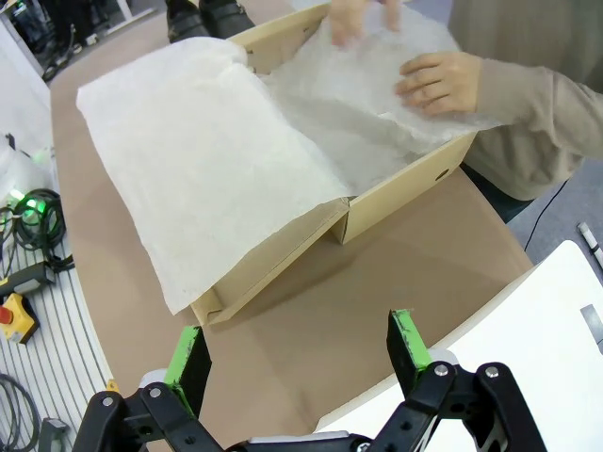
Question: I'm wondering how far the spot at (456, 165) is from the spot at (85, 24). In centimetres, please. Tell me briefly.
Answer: About 287.8 centimetres apart.

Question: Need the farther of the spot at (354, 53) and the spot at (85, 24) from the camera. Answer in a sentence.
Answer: The spot at (85, 24) is the more distant one.

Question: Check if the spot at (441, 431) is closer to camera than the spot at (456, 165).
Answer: yes

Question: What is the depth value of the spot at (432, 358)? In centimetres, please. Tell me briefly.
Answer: Somewhere near 10.4 centimetres.

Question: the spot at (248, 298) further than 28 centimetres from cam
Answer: yes

